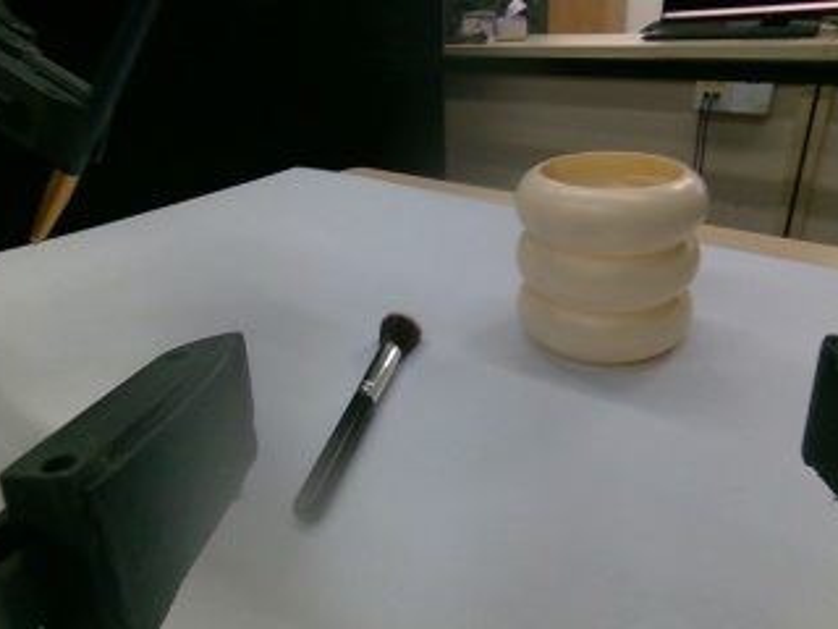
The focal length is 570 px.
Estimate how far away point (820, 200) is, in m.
1.40
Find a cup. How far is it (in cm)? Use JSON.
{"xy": [614, 258], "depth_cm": 28.7}
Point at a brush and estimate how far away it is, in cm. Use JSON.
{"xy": [360, 399], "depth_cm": 28.6}
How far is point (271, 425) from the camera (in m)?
0.29
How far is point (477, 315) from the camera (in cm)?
37.7
